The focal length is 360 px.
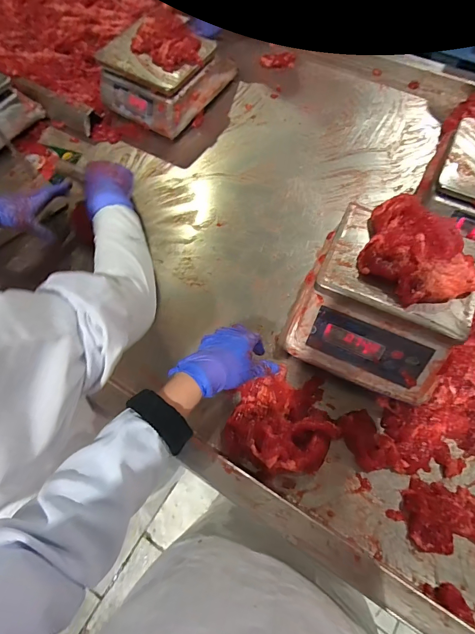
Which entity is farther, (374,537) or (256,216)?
(256,216)

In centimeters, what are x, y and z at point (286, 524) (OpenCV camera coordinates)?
(6.4, 27.4, 47.2)

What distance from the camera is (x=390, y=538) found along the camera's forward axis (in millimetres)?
494

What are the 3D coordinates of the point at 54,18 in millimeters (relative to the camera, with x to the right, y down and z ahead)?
(-482, -784, 942)

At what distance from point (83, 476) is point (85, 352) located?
11.5 centimetres

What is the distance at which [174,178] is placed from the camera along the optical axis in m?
0.79

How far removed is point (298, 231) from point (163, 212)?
0.28 metres

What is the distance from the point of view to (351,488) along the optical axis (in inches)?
20.30

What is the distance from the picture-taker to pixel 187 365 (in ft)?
1.37

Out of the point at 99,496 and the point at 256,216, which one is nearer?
the point at 99,496

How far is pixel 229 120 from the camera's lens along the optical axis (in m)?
0.86

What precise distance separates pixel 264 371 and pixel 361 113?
2.313 ft

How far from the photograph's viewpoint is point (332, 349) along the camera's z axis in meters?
0.55

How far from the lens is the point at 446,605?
449 mm

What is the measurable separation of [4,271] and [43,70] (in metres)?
0.56

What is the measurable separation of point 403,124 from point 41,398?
90.6cm

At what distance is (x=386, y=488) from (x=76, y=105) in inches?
38.35

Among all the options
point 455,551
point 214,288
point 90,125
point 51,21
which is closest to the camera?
point 455,551

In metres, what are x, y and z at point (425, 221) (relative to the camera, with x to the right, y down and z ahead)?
(0.252, -0.128, 0.480)

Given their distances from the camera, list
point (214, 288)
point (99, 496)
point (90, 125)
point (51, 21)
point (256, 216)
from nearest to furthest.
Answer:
point (99, 496) → point (214, 288) → point (256, 216) → point (90, 125) → point (51, 21)

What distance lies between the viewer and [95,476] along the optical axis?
335 millimetres

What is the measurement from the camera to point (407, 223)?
1.626ft
